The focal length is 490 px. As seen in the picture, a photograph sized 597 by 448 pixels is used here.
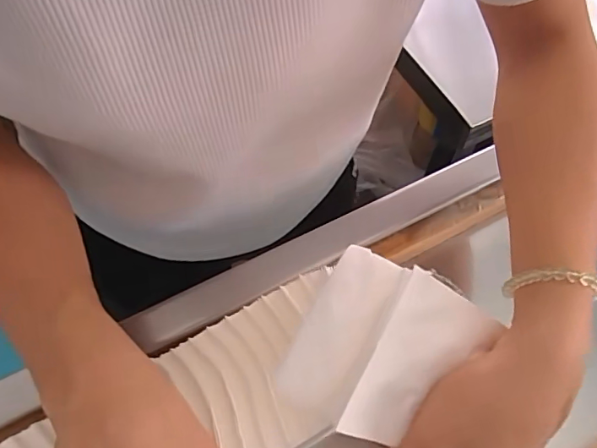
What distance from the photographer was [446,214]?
17.45 inches

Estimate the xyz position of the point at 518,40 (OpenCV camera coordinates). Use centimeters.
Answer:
(14.5, -12.1, 31.2)

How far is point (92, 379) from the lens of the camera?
0.247 m

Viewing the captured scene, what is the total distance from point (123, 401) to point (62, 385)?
32mm

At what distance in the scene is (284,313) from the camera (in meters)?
0.336

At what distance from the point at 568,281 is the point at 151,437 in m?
0.221

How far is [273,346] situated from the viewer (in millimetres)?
326

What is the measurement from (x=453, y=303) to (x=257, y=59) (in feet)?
0.585

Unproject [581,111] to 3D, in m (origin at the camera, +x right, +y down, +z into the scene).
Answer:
(0.174, -0.069, 0.288)

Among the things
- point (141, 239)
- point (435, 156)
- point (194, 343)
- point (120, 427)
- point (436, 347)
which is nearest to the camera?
point (120, 427)

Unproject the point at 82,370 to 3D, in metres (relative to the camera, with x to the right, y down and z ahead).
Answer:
(-0.104, 0.071, 0.249)

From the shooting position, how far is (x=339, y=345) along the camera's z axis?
269 millimetres

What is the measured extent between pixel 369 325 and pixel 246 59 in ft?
0.543

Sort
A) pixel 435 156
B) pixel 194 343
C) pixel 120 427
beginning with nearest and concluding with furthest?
1. pixel 120 427
2. pixel 194 343
3. pixel 435 156

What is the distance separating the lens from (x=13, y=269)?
30.3 centimetres

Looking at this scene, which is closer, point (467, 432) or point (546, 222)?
point (467, 432)

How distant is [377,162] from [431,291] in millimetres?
679

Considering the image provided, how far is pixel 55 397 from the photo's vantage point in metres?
0.254

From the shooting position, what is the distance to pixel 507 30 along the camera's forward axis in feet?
1.053

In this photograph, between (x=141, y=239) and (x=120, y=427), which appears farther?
(x=141, y=239)

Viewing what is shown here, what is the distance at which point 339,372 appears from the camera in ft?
0.877

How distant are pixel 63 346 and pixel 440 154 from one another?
58.1 cm

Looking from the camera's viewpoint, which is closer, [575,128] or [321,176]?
[575,128]
